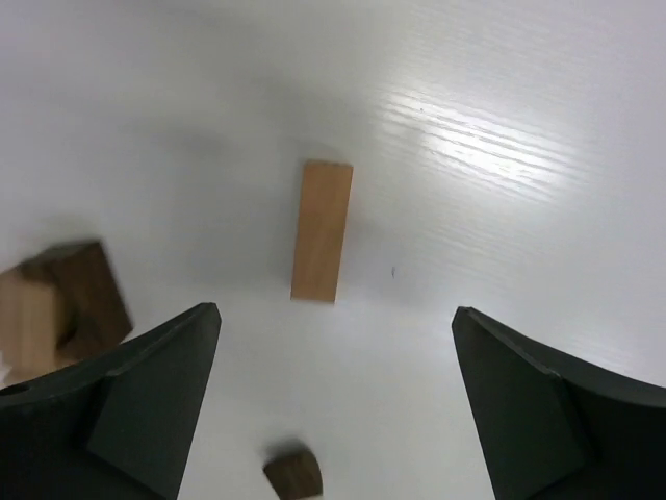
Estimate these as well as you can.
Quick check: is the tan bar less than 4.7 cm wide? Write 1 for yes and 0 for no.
1

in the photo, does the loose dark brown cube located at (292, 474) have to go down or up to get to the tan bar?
up

